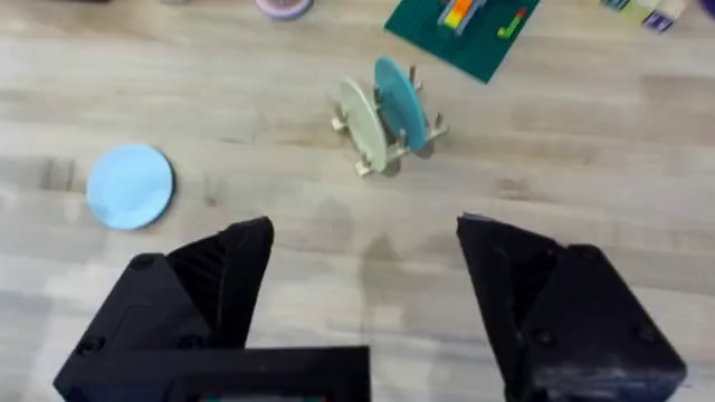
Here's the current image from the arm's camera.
### The blue plate at (130, 185): how wide (inches)? Return JSON.
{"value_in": 4.9}

### Estimate the real-world distance between the blue plate at (130, 185) and the rack at (380, 156). Use inches. Return JSON.
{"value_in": 13.3}

